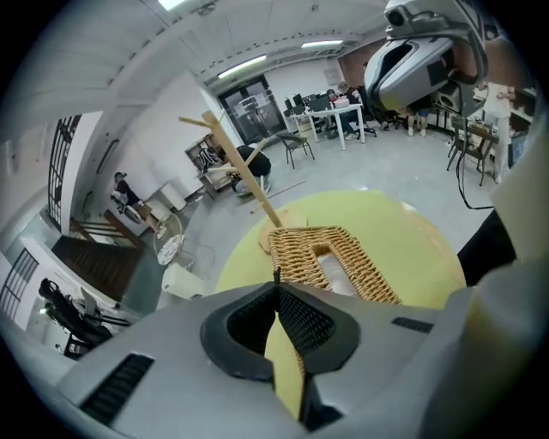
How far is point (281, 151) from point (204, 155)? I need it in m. 2.029 meters
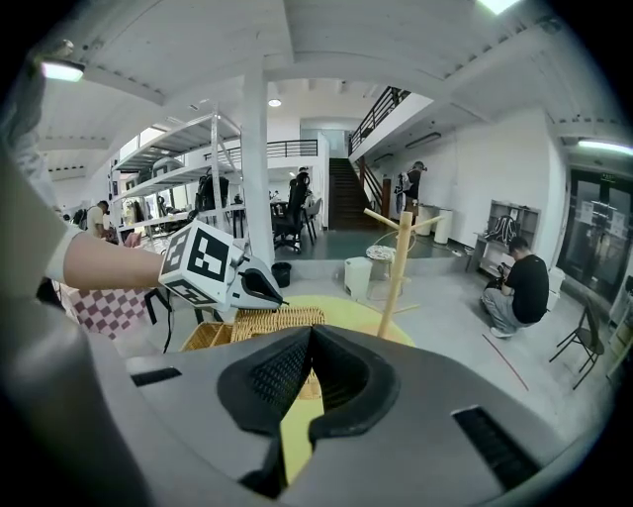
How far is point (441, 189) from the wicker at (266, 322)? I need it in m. 4.116 meters
